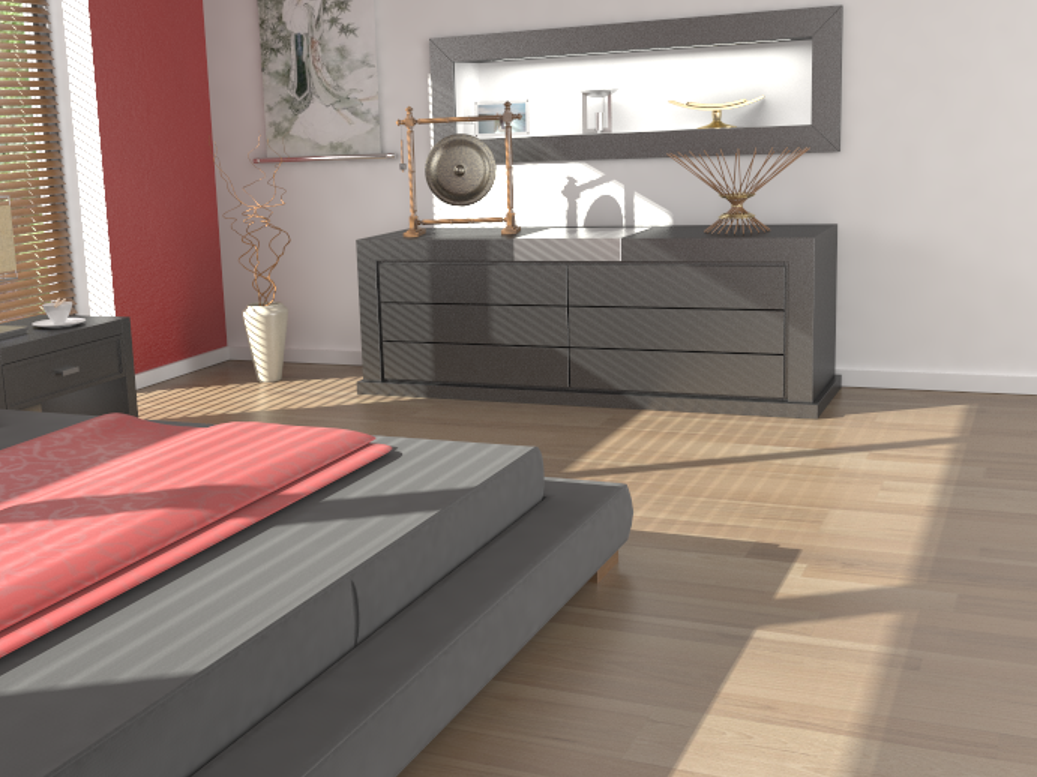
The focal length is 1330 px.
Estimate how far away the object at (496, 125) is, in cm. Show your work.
Endpoints: (476, 112), (527, 112)
Physical size ≈ 20.8 cm
Apparent size = 527 − 476 = 51 px
Depth = focal length × physical size / apparent size = 1330 × 20.8 / 51 = 542.4 cm
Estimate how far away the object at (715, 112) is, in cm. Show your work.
Endpoints: (670, 104), (764, 99)
Physical size ≈ 35.9 cm
Apparent size = √((764 − 670)² + (104 − 99)²) = 94 px
Depth = focal length × physical size / apparent size = 1330 × 35.9 / 94 = 507.9 cm
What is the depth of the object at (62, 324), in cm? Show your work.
Endpoints: (30, 324), (86, 321)
Physical size ≈ 19.0 cm
Apparent size = √((86 − 30)² + (324 − 321)²) = 56 px
Depth = focal length × physical size / apparent size = 1330 × 19.0 / 56 = 451.2 cm
